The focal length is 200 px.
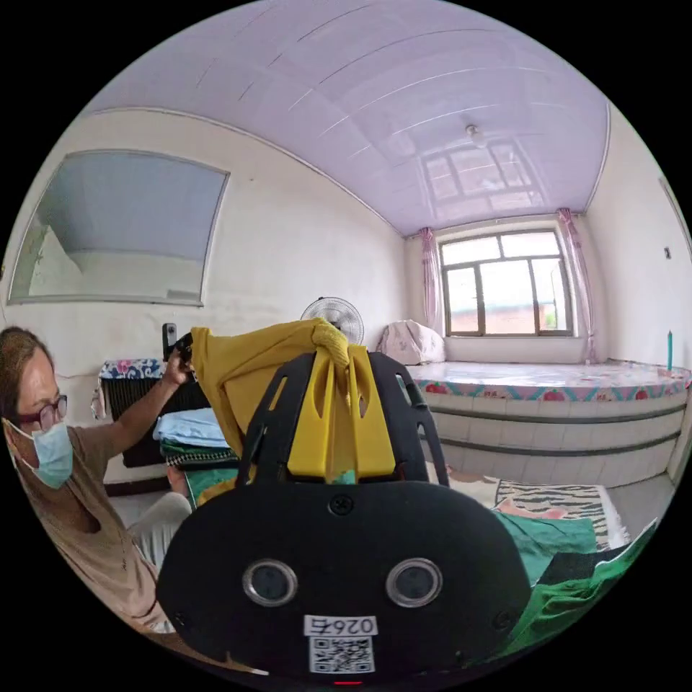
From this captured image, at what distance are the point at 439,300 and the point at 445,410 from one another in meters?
3.349

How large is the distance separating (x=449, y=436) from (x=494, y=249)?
14.413 feet

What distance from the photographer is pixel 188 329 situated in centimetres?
173.1

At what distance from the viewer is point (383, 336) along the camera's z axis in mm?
4071

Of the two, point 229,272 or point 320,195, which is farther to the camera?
point 320,195

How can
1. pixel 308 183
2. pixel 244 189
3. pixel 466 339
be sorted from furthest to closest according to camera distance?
pixel 466 339
pixel 308 183
pixel 244 189

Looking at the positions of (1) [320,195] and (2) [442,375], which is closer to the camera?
(2) [442,375]

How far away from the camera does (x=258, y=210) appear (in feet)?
7.274

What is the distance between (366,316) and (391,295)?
3.599 feet

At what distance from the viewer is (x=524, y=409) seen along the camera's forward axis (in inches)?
52.94

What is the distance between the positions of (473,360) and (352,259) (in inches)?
128.19

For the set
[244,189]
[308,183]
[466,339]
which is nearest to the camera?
[244,189]

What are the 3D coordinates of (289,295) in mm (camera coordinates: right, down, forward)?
(-819, -752, 2625)

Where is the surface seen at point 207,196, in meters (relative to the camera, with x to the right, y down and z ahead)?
(-1.744, -1.900, 1.690)

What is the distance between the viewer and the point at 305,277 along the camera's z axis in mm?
2805

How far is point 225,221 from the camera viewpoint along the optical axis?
1928mm

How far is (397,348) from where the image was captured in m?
3.665

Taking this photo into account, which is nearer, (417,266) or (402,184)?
(402,184)

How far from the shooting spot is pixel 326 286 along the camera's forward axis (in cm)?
309.3

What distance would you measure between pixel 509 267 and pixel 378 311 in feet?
10.447

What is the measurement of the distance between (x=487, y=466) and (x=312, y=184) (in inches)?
184.34

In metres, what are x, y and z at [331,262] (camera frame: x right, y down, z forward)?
(-0.297, -1.479, 3.174)

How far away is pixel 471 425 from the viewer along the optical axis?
166.9 centimetres
